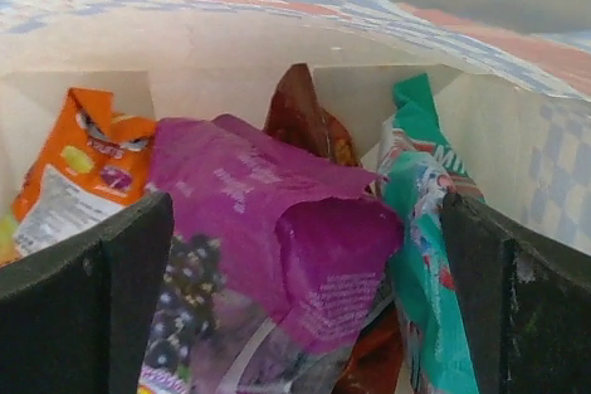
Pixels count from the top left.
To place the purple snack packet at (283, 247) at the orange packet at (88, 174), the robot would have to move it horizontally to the left in the image.
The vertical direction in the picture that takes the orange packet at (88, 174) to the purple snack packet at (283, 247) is down.
